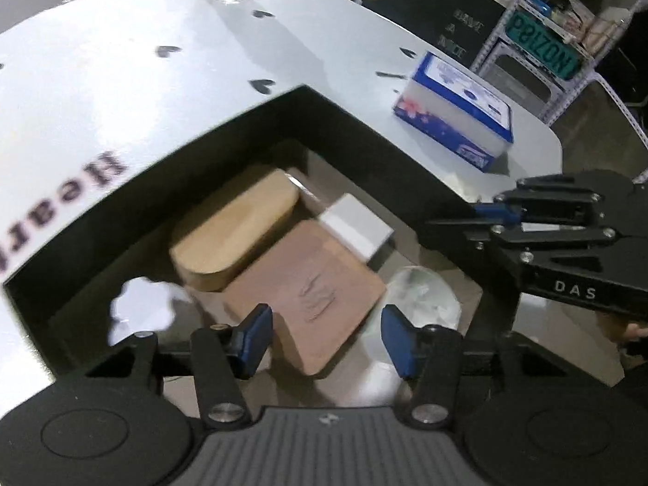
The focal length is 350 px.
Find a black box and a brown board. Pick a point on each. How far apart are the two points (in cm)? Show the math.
Black box: pixel (362, 129), depth ≈ 19.4 cm
Brown board: pixel (310, 287), depth ≈ 18.4 cm
Difference across the image ≈ 9.4 cm
Depth difference = 19.4 - 18.4 = 1.0 cm
Straight-line distance = sqrt(difference across the image^2 + depth difference^2) = sqrt(9.4^2 + 1.0^2) = 9.5 cm
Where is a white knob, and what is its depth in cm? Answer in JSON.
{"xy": [144, 301], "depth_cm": 13.3}
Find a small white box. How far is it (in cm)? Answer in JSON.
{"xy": [357, 227], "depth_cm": 20.9}
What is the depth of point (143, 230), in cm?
15.6
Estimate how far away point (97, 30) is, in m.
0.282
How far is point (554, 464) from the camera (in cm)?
3.9
